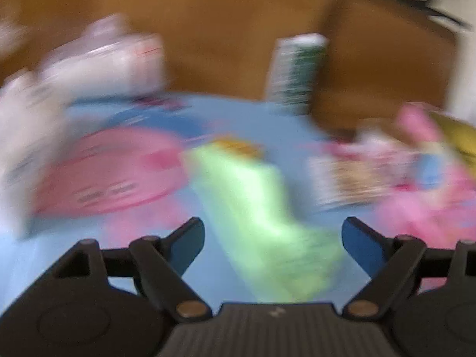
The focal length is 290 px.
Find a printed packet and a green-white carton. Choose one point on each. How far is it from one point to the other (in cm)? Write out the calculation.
Printed packet: pixel (351, 179), depth: about 29.2 cm
Green-white carton: pixel (295, 70), depth: about 43.7 cm
Offset in the image plane: about 16.3 cm
Depth offset = 43.7 - 29.2 = 14.5 cm
Total distance = sqrt(offset in the image plane^2 + depth offset^2) = sqrt(16.3^2 + 14.5^2) = 21.8 cm
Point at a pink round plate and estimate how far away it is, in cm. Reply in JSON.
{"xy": [106, 171], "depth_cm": 23.7}
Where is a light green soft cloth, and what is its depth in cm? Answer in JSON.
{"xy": [266, 218], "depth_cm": 22.0}
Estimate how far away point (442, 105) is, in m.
0.59
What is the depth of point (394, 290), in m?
0.07
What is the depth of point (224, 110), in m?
0.41
